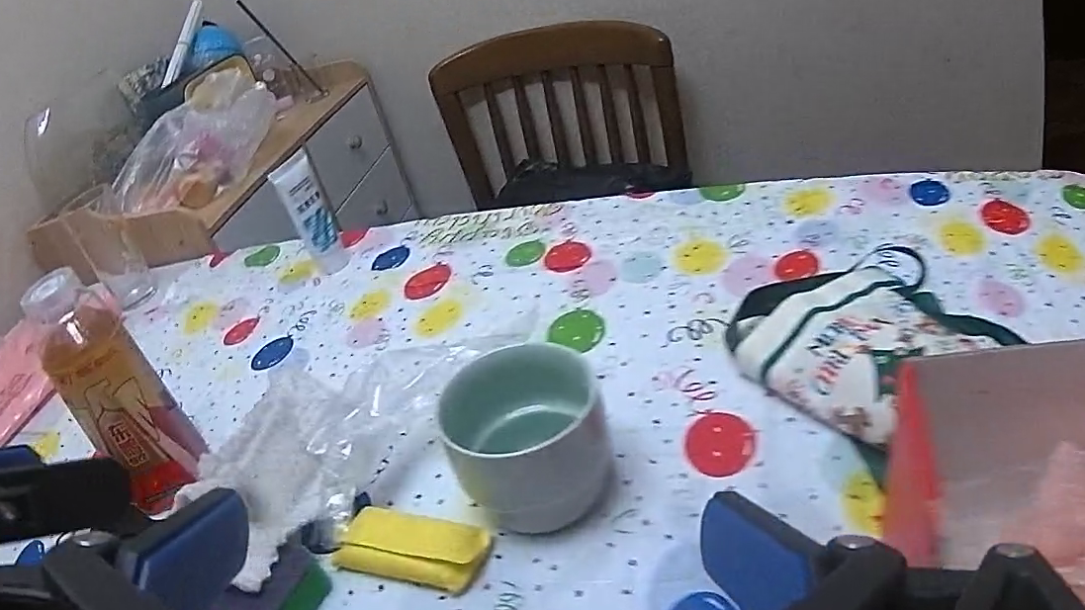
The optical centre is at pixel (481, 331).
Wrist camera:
Locate the green cup in 3D relative to the camera. Output x, y, z in millimeters, where the axes are x right, y down, z forward. -> (41, 67, 358)
